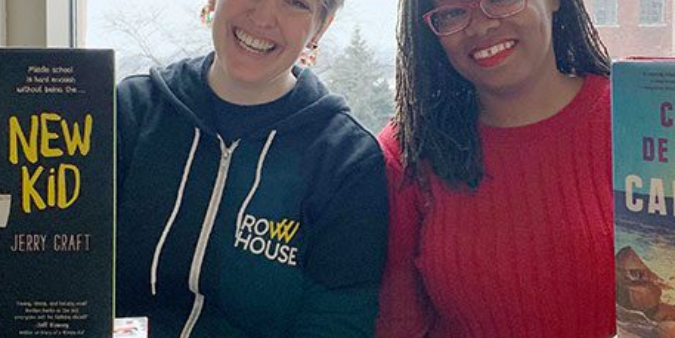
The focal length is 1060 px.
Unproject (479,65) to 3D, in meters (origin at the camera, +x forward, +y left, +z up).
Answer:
(1.83, -0.25, 0.18)

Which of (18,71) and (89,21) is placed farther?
(89,21)

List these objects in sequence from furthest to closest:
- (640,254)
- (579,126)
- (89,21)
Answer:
(89,21) → (579,126) → (640,254)

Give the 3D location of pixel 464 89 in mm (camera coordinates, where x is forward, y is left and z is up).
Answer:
(1857, -224, 140)

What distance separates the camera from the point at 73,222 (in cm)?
105

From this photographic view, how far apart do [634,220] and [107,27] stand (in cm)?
138

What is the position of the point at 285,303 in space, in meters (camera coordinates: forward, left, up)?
(1.82, 0.09, -0.23)

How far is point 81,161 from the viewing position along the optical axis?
104 cm

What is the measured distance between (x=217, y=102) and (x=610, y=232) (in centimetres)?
71

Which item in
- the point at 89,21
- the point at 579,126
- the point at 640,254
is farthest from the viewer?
the point at 89,21

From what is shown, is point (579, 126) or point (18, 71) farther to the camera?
point (579, 126)

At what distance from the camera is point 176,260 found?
5.95 feet

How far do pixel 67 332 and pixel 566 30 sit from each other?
1.11 meters

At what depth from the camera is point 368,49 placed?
6.66ft

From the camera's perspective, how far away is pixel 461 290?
180 cm

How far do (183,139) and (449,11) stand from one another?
1.68 ft

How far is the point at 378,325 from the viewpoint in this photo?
185 centimetres

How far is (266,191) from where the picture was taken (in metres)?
1.82

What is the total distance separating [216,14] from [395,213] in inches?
18.7

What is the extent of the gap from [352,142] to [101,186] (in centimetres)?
84

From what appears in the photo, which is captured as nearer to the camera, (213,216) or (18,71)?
(18,71)

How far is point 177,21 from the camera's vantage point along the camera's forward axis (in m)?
2.08

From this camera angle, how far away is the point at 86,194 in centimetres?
105
